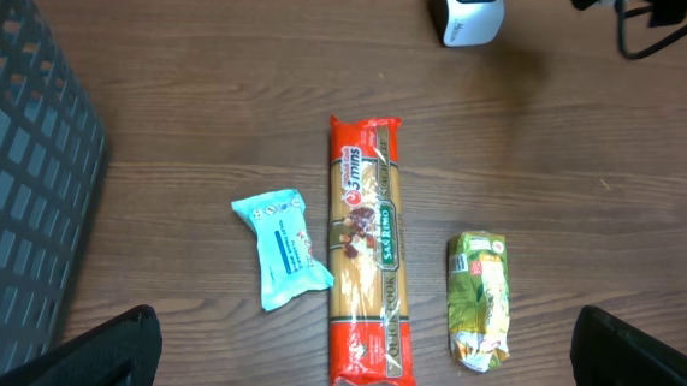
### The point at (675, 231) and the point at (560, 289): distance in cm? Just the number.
19.9

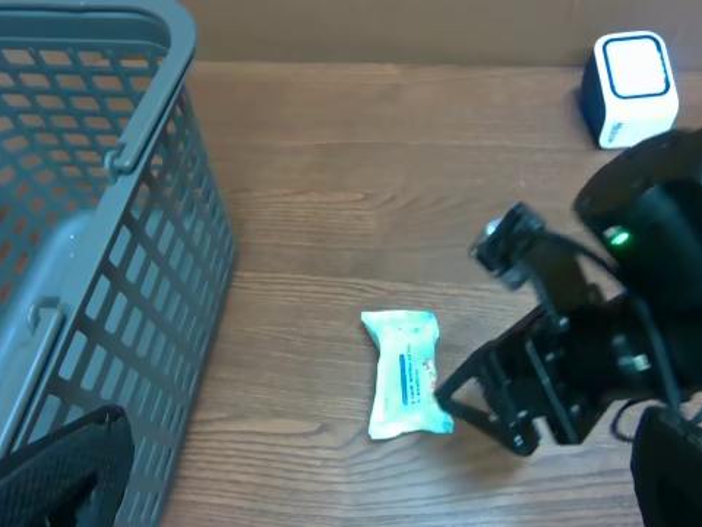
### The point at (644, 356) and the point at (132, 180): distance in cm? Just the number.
29.9

